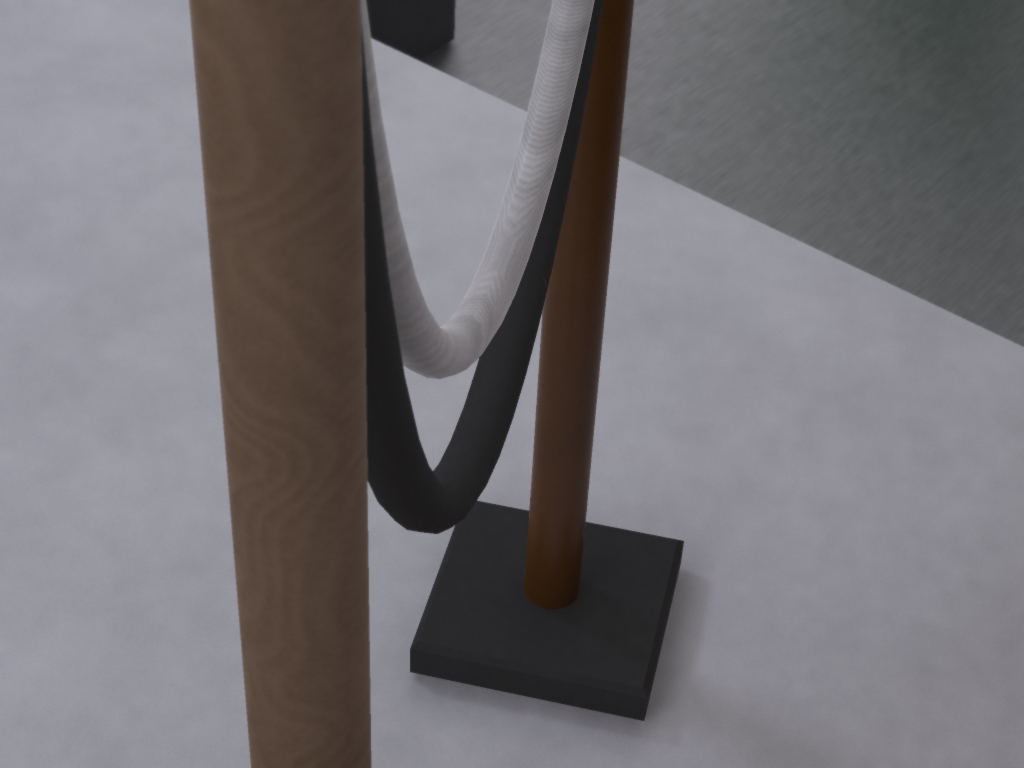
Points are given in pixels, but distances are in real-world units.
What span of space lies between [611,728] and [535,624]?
4.0cm

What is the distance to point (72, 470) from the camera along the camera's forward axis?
664 millimetres

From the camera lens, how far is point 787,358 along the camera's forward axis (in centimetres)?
72.6

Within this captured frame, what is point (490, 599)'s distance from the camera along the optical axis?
0.606 m

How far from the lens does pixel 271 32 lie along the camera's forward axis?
0.677 feet

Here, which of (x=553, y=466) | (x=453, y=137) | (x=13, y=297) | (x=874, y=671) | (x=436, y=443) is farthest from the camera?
(x=453, y=137)

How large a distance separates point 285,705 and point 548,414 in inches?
10.88

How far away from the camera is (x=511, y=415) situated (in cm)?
41.6

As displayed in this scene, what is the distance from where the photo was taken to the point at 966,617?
2.062ft

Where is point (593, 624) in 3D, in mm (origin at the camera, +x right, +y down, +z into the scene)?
(26, 76, 600)

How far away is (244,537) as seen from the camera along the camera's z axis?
0.860 feet

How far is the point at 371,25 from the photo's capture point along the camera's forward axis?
2.261 meters

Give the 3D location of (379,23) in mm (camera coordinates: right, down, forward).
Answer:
(-157, -427, 2250)

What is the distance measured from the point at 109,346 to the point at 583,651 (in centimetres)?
23.5

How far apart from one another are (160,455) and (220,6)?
0.479m

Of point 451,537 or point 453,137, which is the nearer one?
point 451,537

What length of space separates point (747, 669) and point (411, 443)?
0.321 m

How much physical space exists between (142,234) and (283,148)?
0.567 m

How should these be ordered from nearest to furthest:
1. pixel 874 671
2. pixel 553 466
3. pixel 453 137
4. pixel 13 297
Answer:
pixel 553 466, pixel 874 671, pixel 13 297, pixel 453 137

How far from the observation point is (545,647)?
0.592 metres

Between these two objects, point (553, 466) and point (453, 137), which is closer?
point (553, 466)

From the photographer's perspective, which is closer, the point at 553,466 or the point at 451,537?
the point at 553,466

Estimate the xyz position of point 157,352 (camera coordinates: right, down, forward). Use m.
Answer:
(-0.133, -0.012, 0.713)
